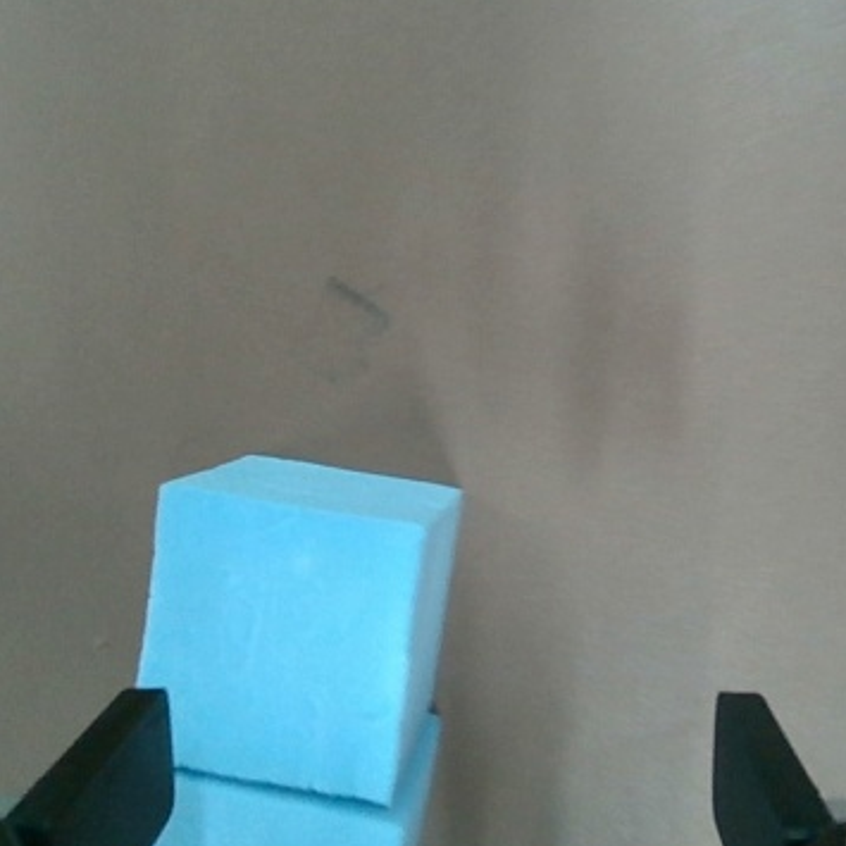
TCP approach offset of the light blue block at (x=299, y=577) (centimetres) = 3
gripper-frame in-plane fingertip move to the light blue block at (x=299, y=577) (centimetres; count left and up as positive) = (+3, +2)
